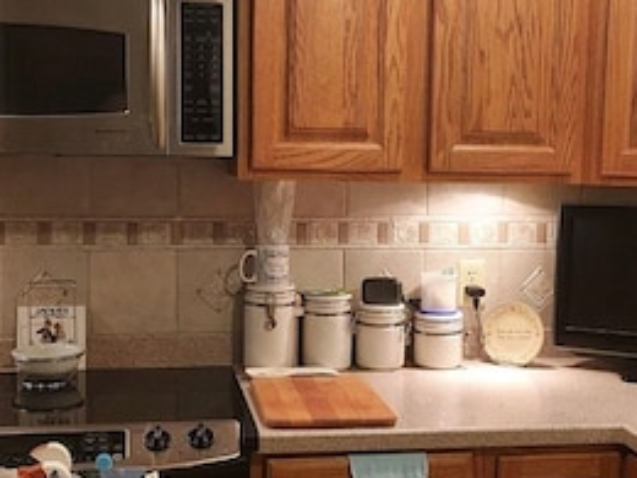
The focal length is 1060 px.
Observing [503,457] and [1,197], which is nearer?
[503,457]

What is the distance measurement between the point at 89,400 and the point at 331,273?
2.37 ft

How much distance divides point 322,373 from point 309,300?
19 centimetres

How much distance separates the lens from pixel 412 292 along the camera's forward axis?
2796 millimetres

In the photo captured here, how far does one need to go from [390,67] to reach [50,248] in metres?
0.96

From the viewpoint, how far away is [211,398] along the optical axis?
2404 millimetres

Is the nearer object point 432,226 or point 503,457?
point 503,457

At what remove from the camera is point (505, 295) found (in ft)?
9.33

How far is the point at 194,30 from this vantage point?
2.30m

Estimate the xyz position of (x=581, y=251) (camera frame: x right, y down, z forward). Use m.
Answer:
(0.68, 0.03, 2.72)

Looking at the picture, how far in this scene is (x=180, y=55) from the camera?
2.30 metres

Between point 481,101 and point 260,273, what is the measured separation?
68 cm

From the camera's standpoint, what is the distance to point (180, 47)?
2295 mm

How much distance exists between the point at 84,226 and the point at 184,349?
0.40m

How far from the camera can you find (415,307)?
2.74 m

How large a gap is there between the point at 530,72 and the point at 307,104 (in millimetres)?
531

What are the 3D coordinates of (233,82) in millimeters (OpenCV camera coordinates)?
(-188, -348, 2358)

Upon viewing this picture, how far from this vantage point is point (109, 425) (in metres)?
2.19

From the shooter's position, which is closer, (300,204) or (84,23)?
(84,23)

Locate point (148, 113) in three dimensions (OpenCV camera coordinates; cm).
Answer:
(-37, -27, 229)

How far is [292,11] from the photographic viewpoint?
2.39 metres
